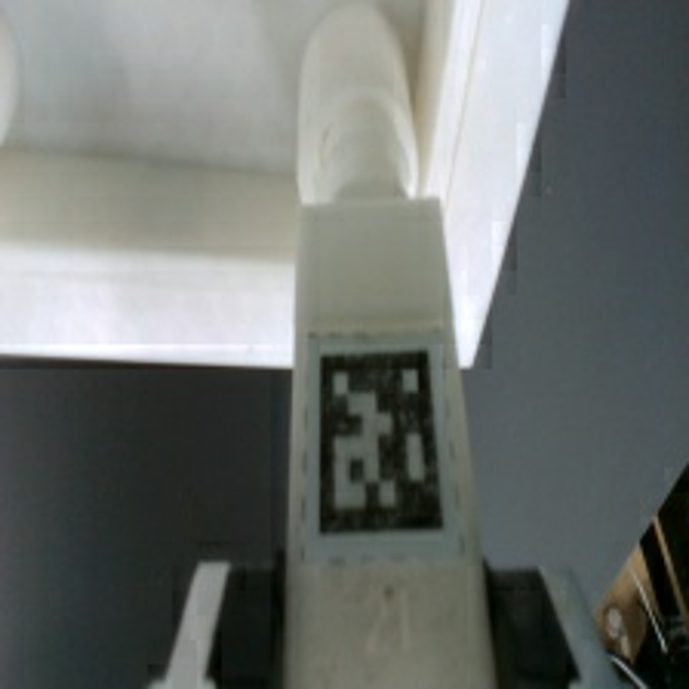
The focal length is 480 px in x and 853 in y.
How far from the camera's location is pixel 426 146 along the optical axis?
133 mm

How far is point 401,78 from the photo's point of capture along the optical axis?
0.129m

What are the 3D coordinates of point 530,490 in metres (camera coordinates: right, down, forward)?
(0.096, 0.045, 0.258)

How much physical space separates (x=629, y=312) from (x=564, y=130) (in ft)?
0.224

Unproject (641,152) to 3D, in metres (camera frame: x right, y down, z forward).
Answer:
(0.102, -0.037, 0.171)

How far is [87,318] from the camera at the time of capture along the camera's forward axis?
0.479ft

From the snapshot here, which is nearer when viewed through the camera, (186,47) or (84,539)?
(186,47)

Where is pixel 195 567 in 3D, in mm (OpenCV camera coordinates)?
(-86, 71, 271)

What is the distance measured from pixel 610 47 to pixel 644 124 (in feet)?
0.081

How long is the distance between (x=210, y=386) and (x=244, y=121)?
0.268ft

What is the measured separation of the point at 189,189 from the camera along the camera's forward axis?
0.492 ft

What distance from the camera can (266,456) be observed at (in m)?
0.232

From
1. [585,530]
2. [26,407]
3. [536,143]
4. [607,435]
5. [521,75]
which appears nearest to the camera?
[521,75]

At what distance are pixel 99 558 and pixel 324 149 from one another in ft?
0.696

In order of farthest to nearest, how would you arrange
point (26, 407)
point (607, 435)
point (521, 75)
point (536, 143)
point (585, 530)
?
point (585, 530) → point (607, 435) → point (26, 407) → point (536, 143) → point (521, 75)

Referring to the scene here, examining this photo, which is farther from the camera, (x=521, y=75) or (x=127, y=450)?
(x=127, y=450)

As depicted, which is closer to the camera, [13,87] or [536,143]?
[13,87]

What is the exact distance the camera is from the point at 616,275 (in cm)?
19.6

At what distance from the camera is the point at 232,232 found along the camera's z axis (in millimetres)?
145

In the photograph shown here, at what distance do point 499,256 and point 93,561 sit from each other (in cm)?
23.1

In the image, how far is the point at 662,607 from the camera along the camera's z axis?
603 millimetres

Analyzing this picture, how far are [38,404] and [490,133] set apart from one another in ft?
0.630

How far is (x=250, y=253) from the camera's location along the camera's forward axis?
142mm
